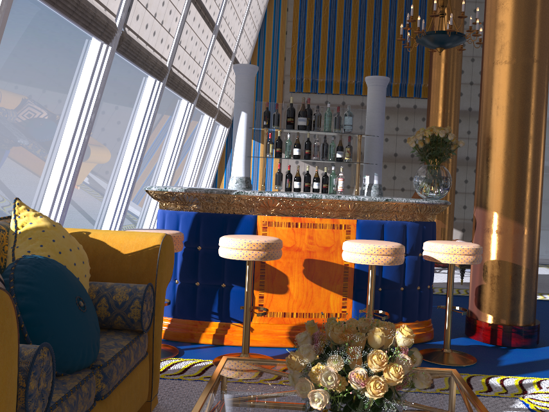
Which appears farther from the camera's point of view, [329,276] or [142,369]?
[329,276]

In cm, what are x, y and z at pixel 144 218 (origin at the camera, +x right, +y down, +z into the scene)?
(-627, 61, 2787)

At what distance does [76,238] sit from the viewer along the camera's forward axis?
2761mm

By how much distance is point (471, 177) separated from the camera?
10.3m

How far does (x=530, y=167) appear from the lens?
4101mm

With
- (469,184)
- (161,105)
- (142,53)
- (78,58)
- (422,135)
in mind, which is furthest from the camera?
(161,105)

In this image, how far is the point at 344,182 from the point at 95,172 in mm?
21776

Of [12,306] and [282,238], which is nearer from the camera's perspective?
[12,306]

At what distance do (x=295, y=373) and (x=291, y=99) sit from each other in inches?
143

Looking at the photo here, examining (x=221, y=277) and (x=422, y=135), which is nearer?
(x=221, y=277)

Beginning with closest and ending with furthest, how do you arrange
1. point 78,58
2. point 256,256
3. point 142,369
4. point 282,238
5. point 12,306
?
point 12,306
point 142,369
point 256,256
point 282,238
point 78,58

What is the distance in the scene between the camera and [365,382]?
1605 mm

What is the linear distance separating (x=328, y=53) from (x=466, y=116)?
2.79m

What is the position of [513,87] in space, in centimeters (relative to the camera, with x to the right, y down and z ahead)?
(176, -87, 410)

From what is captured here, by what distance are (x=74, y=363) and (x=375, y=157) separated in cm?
387

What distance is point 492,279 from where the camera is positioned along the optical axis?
418 cm

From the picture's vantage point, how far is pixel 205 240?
394cm

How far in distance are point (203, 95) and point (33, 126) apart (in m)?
17.4

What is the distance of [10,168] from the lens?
22.6 metres

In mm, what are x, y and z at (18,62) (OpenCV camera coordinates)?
(-9971, -5612, 22684)

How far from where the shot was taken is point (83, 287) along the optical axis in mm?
2178

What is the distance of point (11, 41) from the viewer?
22546 millimetres

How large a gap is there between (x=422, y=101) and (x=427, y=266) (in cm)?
677
